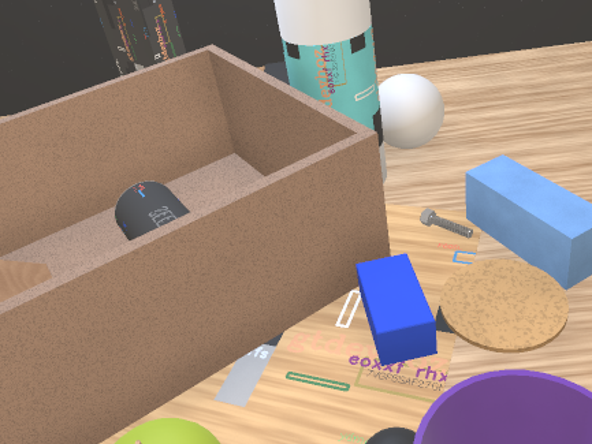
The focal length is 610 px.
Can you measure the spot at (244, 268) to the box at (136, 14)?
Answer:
390 mm
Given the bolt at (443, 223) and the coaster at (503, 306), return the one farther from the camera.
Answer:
the bolt
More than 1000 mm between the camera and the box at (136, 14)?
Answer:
no
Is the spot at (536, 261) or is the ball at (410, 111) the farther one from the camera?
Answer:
the ball at (410, 111)
